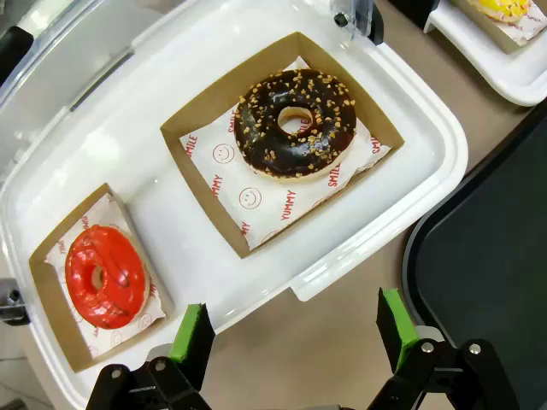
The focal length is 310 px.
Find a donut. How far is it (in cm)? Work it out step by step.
Location: (312, 94)
Opposite edges: (234, 131), (355, 118)
Apparent span = √((355 − 234)² + (131 − 118)²) = 122 px
Physical span ≈ 9.0 cm
Distance = focal length × physical span / apparent span = 310 × 9.0 / 122 = 22.9 cm
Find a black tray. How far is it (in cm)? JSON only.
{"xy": [475, 258], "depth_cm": 21.4}
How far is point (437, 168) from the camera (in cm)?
21.2
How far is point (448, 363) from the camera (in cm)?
8.5
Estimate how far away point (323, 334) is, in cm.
22.8
